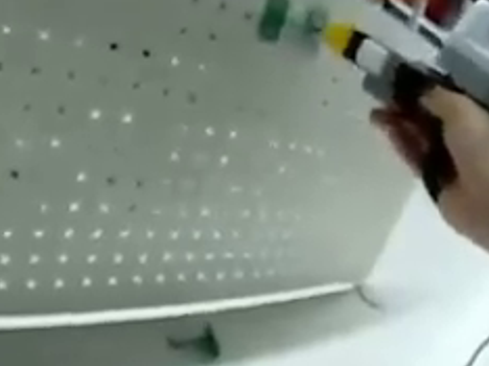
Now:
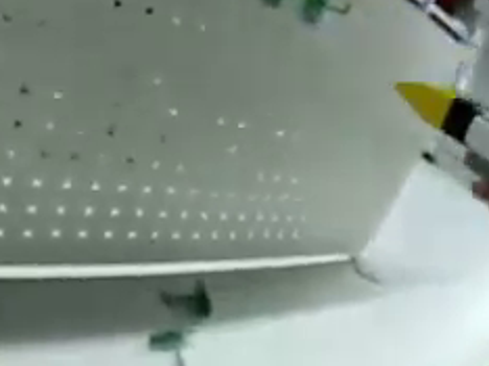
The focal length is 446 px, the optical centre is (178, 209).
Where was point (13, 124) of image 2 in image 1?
[10, 174]
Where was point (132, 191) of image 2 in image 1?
[135, 236]
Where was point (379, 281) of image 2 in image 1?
[382, 307]
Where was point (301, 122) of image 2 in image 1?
[302, 155]
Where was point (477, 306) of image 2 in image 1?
[484, 323]
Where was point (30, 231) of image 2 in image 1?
[33, 280]
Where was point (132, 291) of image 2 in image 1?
[138, 335]
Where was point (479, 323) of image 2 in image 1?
[487, 340]
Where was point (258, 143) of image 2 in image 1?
[259, 179]
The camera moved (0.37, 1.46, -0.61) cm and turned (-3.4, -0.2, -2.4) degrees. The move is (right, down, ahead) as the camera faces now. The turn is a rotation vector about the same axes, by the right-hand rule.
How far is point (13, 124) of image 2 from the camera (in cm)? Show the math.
Same point in image 1: (10, 174)
Lens distortion: too large to triangulate
Depth ≈ 31.4 cm
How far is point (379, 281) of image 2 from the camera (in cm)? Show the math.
Same point in image 1: (382, 307)
Lens distortion: too large to triangulate
Depth ≈ 63.2 cm
